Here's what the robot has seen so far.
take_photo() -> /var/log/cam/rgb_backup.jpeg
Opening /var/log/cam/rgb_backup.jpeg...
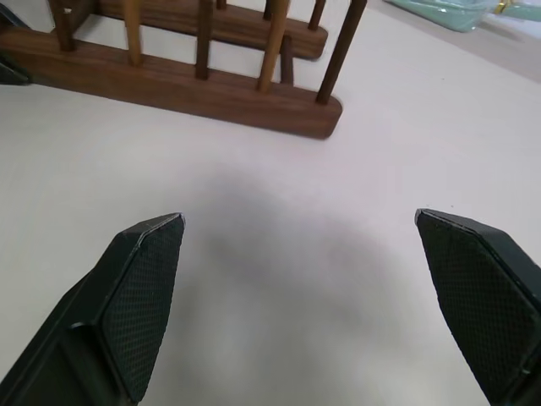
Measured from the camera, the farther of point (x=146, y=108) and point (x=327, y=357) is point (x=146, y=108).
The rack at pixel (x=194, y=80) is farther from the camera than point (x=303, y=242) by 0.03 metres.
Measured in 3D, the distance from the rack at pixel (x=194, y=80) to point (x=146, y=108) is 0.03 metres.
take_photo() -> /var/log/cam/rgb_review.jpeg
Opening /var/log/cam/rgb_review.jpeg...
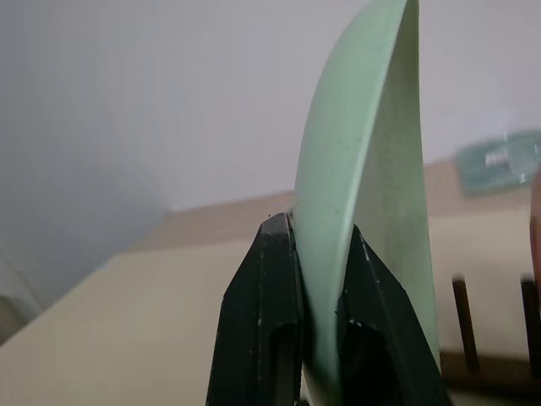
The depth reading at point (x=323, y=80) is 0.08 metres.
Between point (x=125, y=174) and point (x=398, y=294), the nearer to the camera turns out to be point (x=398, y=294).
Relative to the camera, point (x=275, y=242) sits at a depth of 0.07 metres.
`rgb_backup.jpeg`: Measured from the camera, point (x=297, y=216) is 0.16 metres away.
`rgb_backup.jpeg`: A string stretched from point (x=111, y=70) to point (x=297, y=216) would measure 0.13 metres.
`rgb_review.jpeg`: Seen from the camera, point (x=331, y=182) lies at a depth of 0.06 metres.
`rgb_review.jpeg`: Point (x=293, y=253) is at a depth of 0.07 metres.
